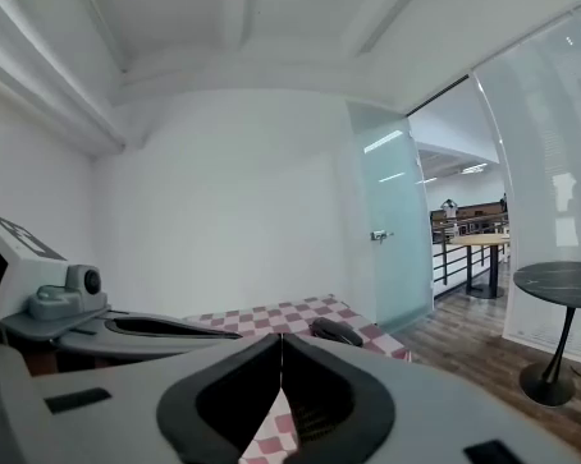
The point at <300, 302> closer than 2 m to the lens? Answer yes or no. yes
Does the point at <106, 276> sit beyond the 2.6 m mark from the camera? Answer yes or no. no
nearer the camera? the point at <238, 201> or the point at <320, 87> the point at <238, 201>
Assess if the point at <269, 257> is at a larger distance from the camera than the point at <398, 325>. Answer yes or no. no
